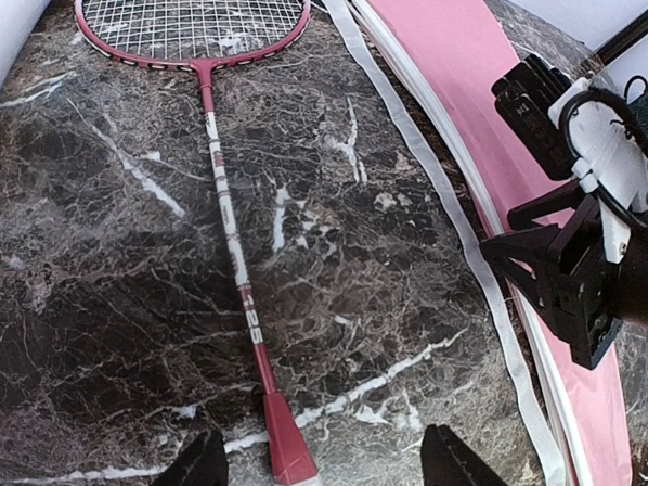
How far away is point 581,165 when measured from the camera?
13.2cm

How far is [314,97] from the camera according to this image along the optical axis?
245 millimetres

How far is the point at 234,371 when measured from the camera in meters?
0.173

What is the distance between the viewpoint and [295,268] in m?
0.201

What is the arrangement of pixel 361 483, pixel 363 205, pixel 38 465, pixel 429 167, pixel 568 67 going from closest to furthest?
pixel 38 465 < pixel 361 483 < pixel 363 205 < pixel 429 167 < pixel 568 67

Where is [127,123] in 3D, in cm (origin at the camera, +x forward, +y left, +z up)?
(19.4, 11.8, 7.3)

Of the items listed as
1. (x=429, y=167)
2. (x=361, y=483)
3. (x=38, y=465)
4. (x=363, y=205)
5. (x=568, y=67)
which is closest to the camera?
(x=38, y=465)

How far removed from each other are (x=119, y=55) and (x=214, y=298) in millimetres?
173

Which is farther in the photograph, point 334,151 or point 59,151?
point 334,151

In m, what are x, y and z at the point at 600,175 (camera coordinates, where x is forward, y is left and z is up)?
(0.133, -0.124, 0.031)

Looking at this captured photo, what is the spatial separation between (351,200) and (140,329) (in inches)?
5.59

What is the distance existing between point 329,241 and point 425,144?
113 millimetres

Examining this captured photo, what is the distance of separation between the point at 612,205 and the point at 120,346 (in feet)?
0.796

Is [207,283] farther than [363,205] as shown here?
No

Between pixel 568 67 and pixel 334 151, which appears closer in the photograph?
pixel 334 151

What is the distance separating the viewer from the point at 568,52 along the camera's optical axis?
1.548 ft

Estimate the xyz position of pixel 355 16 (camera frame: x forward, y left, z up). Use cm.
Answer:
(28.5, -2.9, 19.8)

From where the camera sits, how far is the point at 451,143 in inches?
9.94

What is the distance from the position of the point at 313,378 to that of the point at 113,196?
0.477 feet

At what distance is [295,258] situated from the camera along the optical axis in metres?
0.203

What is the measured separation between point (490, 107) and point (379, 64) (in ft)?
0.342

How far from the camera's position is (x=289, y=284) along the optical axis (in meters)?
0.197

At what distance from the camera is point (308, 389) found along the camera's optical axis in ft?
0.598
